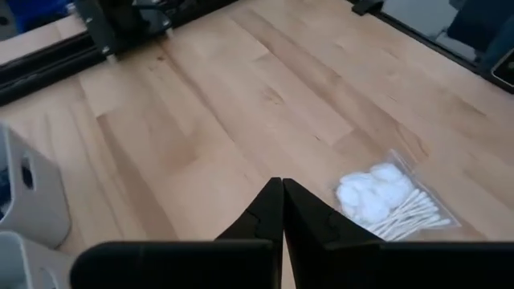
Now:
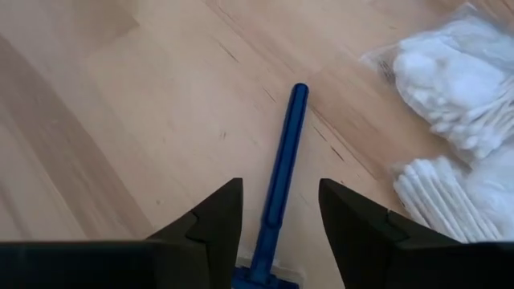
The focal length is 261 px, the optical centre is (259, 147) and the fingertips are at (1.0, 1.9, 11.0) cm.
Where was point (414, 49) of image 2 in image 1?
[347, 184]
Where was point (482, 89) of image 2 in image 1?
[378, 213]
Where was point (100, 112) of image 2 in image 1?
[176, 209]
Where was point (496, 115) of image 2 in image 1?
[388, 227]
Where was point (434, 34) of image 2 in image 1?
[361, 175]
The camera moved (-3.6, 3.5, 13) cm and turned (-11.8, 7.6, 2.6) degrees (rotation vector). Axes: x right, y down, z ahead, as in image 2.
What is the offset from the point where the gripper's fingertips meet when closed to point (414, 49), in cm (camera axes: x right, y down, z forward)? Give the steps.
In image 1: (347, 184)
Lens distortion: small
Corrected for the turn = (347, 184) rotated by (11.8, -7.6, -2.6) degrees = (310, 126)
Shift in x = 310 - 414 = -104 px
Pixels from centre = 310 - 259 = 51 px
Depth = (focal length · move right - pixels from centre · move ahead) / shift = (261 · (-3.6) - 51 · 13) / (-104) = (-939.6 - 663) / (-104) = -1602.6 / (-104) = 15.4 cm
Right of the camera ≈ 9.3 cm
Down from the camera ≈ -5.9 cm
From the fingertips = (right, down, depth) - fingertips = (9.3, -5.9, 15.4) - (1.0, 1.9, 11.0) = (8.3, -7.8, 4.4) cm
Between the fingers? no
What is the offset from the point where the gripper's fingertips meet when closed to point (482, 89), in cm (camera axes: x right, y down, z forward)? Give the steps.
In image 1: (378, 213)
Lens distortion: small
Corrected for the turn = (378, 213) rotated by (11.8, -7.6, -2.6) degrees = (337, 152)
Shift in x = 337 - 482 = -145 px
Pixels from centre = 337 - 259 = 78 px
Depth = (focal length · move right - pixels from centre · move ahead) / shift = (261 · (-3.6) - 78 · 13) / (-145) = (-939.6 - 1014) / (-145) = -1953.6 / (-145) = 13.5 cm
Right of the camera ≈ 11.7 cm
Down from the camera ≈ -3.0 cm
From the fingertips = (right, down, depth) - fingertips = (11.7, -3.0, 13.5) - (1.0, 1.9, 11.0) = (10.7, -4.9, 2.5) cm
Between the fingers? no
